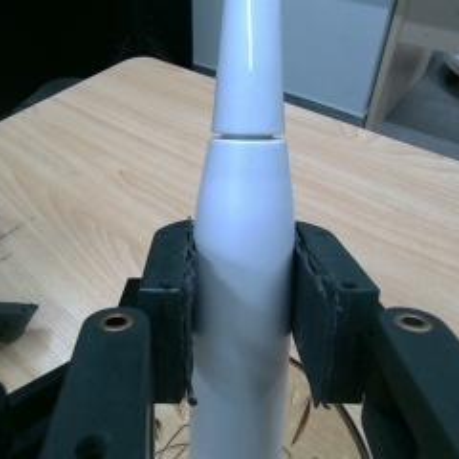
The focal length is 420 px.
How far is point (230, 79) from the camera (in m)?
0.087
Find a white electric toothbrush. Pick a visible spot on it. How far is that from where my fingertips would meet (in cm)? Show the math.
Where the fingertips would meet: pixel (238, 253), depth ≈ 11.2 cm
White electric toothbrush: pixel (243, 213), depth ≈ 8.7 cm
Ahead = object depth - fingertip depth = 8.7 - 11.2 = -2.5 cm
Right of the fingertips ≈ -0.1 cm
Down from the fingertips ≈ -1.0 cm
Distance = √(ahead² + right² + down²) = √((-2.5)² + (-0.1)² + (-1.0)²) = 2.7 cm
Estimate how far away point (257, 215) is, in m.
0.087
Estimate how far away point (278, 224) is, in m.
0.090
